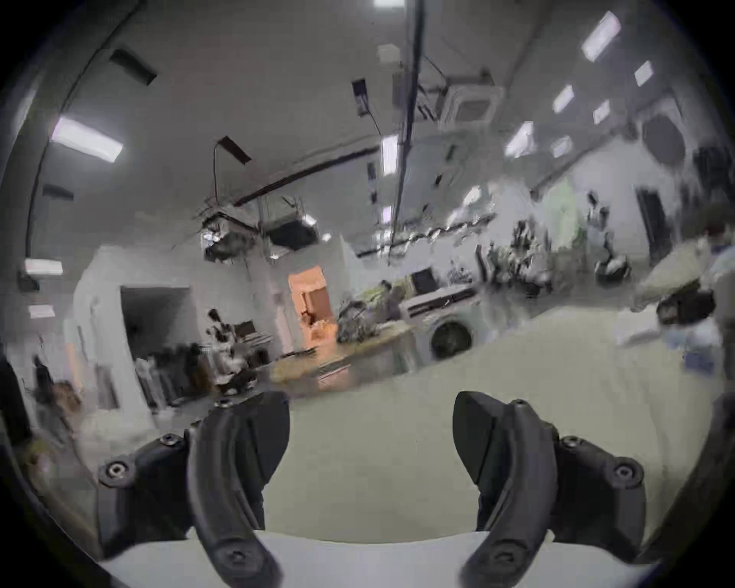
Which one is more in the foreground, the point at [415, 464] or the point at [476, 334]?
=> the point at [415, 464]
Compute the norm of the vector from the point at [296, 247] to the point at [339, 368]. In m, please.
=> 5.63 m
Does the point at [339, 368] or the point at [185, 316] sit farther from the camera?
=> the point at [185, 316]
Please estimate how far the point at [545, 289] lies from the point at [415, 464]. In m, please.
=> 4.45 m
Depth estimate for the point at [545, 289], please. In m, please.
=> 3.33 m
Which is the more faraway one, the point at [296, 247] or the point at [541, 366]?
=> the point at [296, 247]
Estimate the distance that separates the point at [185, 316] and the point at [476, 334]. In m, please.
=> 5.45 m
